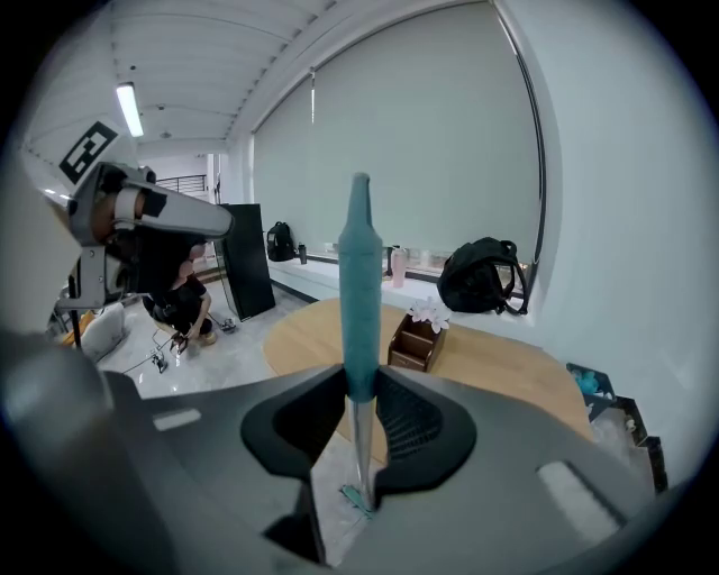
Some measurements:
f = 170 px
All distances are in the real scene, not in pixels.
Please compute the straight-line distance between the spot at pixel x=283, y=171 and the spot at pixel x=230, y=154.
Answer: Best guess: 2.153 metres.
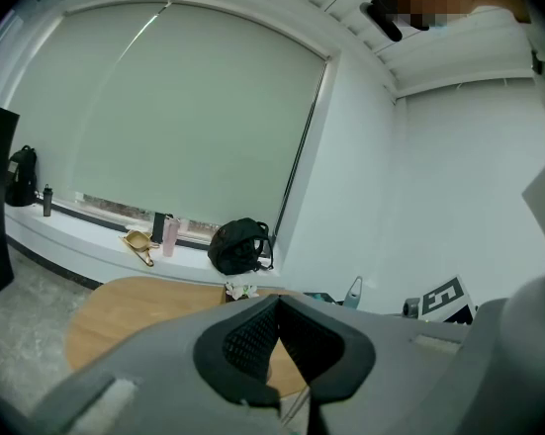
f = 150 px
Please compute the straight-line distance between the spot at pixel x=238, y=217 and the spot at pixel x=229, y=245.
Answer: Best guess: 0.325 metres.
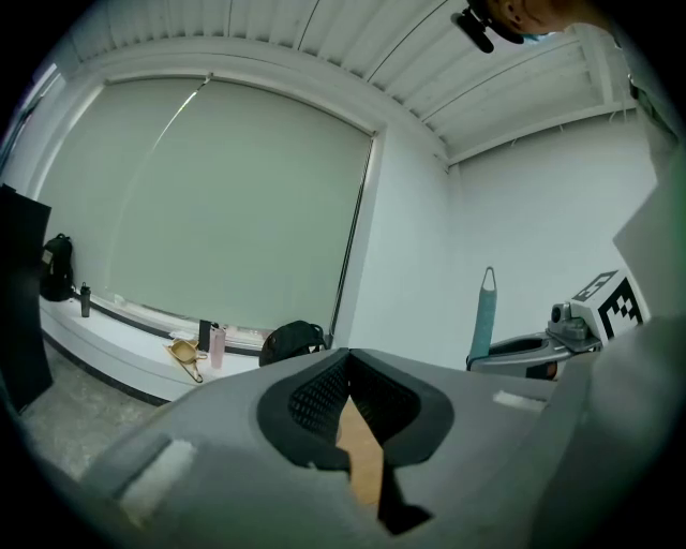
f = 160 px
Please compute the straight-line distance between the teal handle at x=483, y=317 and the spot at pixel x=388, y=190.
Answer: Best guess: 1.253 metres.
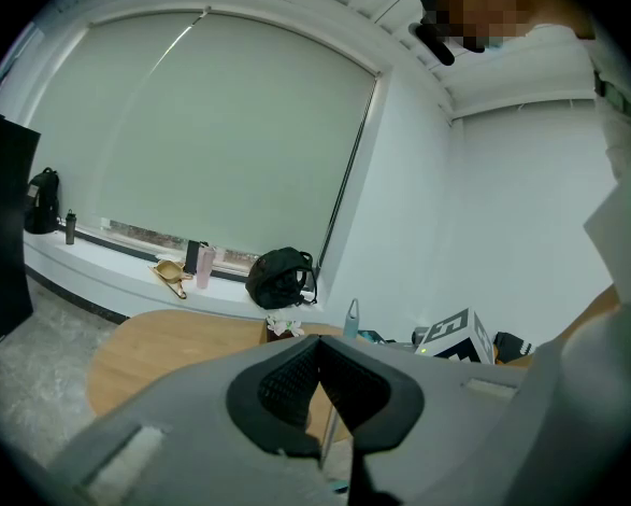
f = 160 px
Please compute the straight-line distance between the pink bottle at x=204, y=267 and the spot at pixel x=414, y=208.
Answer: Best guess: 1.561 metres.
